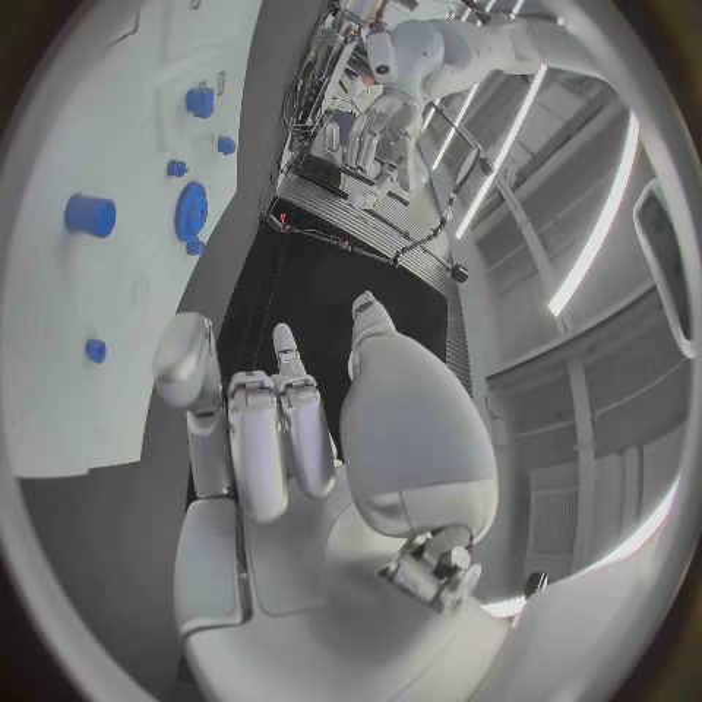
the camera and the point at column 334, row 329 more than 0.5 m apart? Yes.
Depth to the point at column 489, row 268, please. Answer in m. 2.4 m.
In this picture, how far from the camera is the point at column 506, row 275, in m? 2.2 m.
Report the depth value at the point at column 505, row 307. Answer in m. 2.2 m.
